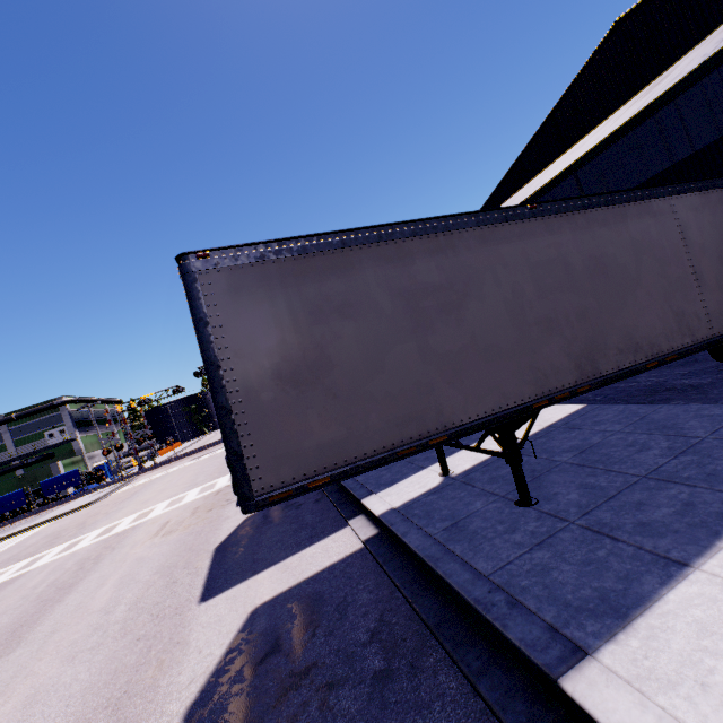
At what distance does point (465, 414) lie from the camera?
4.60 m

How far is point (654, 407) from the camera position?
258 inches

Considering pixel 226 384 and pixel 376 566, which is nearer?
pixel 226 384

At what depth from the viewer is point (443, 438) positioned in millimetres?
4438

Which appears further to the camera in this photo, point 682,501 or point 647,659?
point 682,501

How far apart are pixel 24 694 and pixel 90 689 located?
153cm

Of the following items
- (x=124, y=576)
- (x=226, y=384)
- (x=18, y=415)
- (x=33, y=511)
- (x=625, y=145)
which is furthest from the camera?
(x=18, y=415)

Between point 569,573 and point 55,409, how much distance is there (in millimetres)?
74742

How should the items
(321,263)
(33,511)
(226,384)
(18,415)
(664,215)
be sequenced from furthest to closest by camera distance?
(18,415) → (33,511) → (664,215) → (321,263) → (226,384)

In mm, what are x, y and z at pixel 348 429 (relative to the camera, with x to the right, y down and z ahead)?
(-149, 786, 4156)

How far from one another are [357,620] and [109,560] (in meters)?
10.3

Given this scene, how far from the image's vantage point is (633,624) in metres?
2.73

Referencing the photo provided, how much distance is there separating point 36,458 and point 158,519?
58279 millimetres

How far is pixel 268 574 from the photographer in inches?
246

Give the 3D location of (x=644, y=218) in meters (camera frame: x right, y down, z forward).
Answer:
(4.62, -2.33, 5.91)

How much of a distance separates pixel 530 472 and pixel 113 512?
908 inches

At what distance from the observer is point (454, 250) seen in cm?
483

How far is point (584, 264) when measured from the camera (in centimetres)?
543

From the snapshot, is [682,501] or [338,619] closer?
[682,501]

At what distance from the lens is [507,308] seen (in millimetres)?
4957

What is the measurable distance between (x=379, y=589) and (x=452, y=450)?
13.7 ft

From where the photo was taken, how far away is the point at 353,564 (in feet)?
18.3

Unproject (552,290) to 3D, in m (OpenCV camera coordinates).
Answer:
(2.76, -1.02, 5.21)
